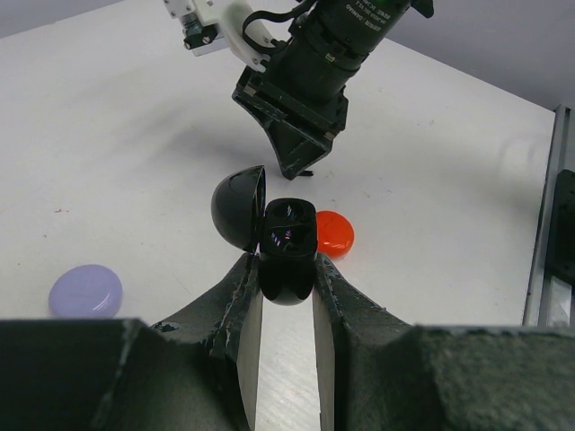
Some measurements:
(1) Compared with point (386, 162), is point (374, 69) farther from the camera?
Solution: yep
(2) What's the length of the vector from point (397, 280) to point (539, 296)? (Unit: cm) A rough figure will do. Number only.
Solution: 15
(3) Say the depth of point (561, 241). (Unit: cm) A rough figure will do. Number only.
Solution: 39
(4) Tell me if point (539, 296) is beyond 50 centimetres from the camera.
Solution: nope
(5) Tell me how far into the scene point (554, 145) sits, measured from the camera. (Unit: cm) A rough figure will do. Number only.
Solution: 53
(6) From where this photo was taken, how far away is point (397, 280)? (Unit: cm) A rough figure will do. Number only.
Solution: 33
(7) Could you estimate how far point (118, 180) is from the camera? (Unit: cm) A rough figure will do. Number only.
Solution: 35
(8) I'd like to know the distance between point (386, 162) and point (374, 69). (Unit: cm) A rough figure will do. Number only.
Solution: 23
